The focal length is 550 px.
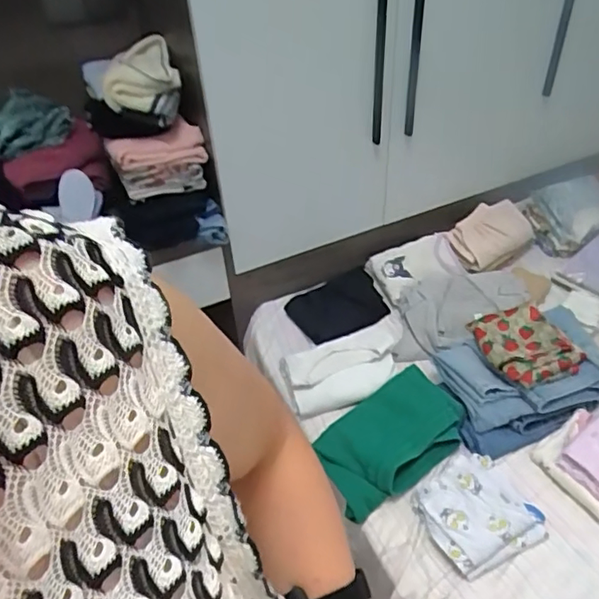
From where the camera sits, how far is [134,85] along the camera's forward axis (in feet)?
3.346

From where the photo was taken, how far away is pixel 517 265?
56.22 inches

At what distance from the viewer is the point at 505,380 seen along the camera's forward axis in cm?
105.1

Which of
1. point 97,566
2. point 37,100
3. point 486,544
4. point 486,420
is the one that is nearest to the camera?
point 97,566

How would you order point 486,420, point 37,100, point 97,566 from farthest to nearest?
point 37,100, point 486,420, point 97,566

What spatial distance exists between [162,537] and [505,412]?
962mm

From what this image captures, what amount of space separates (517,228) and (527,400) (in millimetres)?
555

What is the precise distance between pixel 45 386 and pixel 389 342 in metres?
1.073

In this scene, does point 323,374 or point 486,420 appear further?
point 323,374

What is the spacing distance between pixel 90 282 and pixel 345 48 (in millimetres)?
864

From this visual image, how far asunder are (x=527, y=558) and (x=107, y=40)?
1.347m

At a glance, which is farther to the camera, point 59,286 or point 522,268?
point 522,268

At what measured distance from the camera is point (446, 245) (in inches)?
55.66

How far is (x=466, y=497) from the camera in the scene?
0.946m

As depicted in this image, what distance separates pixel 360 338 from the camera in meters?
1.241

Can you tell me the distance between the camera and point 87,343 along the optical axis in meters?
0.173

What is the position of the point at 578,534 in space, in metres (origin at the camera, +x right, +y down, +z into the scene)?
(0.463, 0.390, 0.917)

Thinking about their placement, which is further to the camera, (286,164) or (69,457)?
(286,164)

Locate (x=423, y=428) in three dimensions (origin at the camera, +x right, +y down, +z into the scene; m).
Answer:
(0.237, 0.247, 1.056)

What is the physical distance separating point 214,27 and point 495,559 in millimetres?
1118

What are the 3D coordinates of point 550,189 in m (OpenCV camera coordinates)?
(0.692, -0.304, 1.525)

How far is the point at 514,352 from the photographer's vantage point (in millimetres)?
1060

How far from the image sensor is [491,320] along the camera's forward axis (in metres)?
1.113
